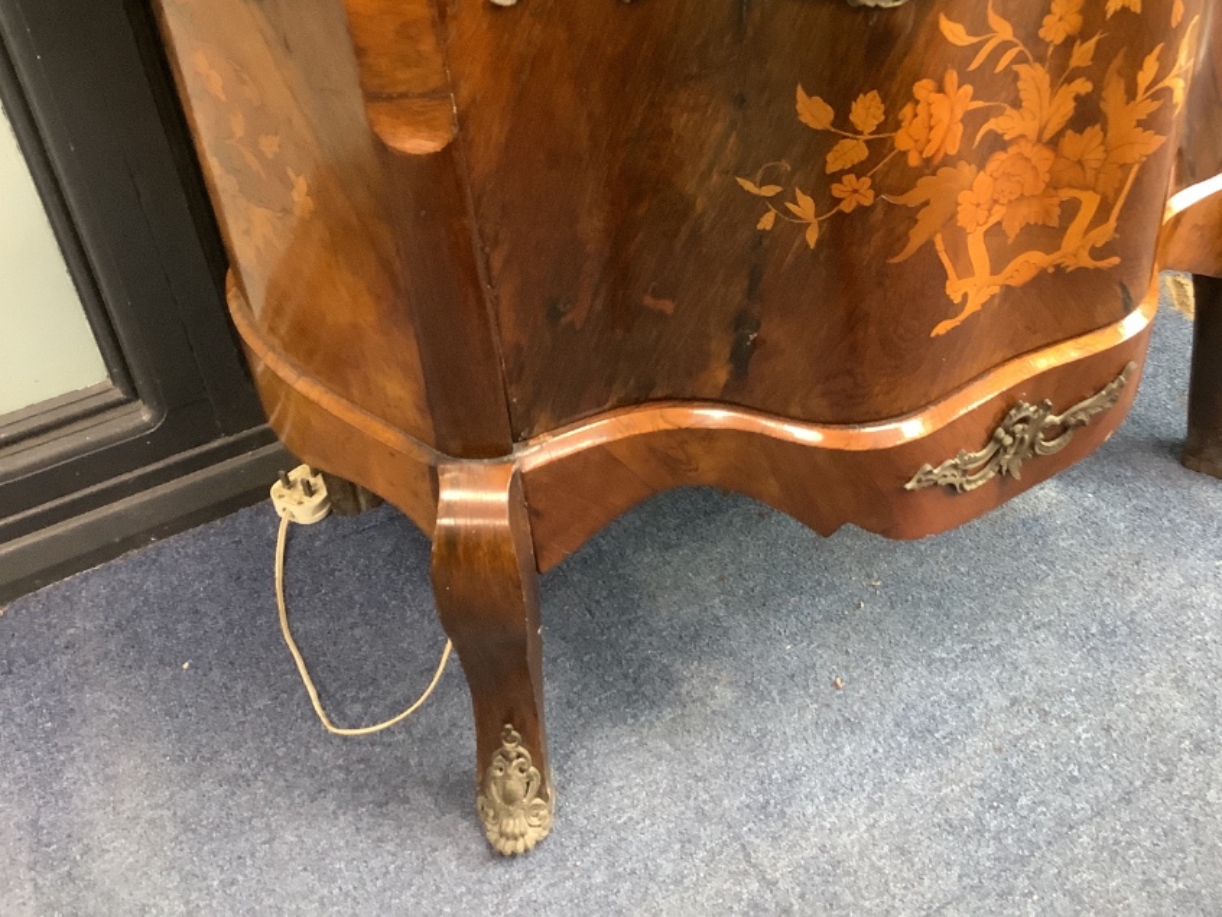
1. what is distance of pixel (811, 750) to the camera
Approximately 1.43 metres
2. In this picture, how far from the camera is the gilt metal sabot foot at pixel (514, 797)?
Approximately 1.34 metres
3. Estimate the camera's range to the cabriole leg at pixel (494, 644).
Approximately 1.24 metres
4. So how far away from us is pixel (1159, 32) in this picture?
Approximately 1.16 metres
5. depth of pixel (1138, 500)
Approximately 1.66 metres
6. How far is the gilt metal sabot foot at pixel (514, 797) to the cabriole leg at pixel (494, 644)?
Approximately 0.16 metres
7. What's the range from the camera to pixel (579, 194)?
Approximately 1.10 metres
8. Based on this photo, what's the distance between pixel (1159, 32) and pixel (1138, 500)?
Approximately 0.62 metres
